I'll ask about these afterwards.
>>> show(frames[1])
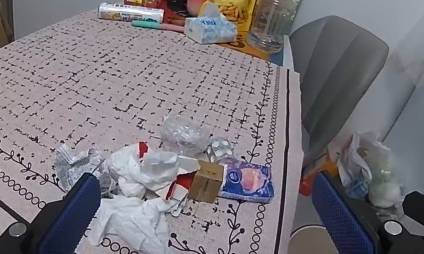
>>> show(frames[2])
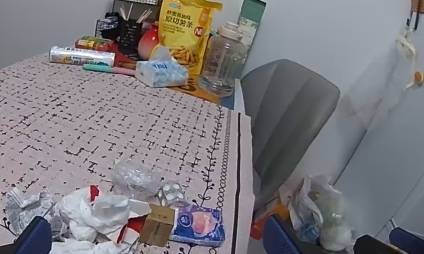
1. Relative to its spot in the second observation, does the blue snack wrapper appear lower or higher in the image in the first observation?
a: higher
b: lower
a
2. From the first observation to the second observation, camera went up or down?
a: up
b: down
a
